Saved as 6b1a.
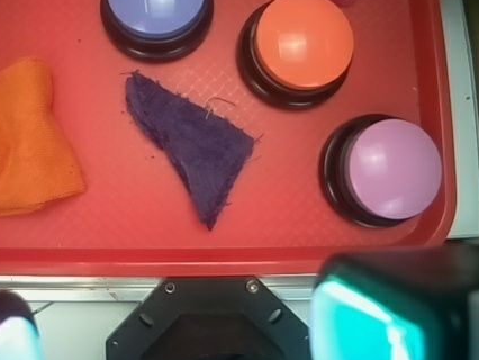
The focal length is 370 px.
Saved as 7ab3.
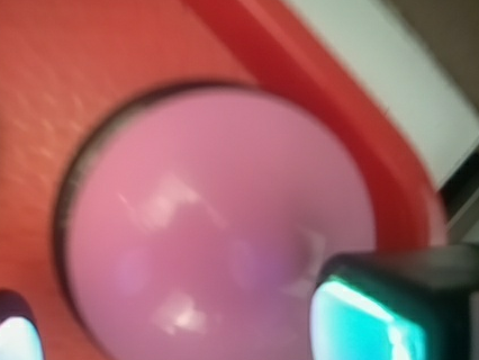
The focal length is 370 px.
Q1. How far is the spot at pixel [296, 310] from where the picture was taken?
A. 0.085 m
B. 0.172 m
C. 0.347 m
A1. A

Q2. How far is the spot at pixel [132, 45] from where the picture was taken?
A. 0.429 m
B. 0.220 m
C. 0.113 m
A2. C

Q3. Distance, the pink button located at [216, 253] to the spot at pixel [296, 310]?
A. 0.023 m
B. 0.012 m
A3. A

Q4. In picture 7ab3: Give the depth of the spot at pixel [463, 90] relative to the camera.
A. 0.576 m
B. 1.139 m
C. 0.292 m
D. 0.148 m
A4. D

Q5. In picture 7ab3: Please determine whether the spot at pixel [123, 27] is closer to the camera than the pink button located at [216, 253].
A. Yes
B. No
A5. B

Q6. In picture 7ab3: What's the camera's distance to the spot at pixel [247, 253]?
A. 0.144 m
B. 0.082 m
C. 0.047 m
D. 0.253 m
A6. B

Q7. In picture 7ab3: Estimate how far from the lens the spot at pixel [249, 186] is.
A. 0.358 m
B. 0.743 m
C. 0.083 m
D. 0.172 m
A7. C

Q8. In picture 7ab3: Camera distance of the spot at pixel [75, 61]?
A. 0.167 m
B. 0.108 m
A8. B

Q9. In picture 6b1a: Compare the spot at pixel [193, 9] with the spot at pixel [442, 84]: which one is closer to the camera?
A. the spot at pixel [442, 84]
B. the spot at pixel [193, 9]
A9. B

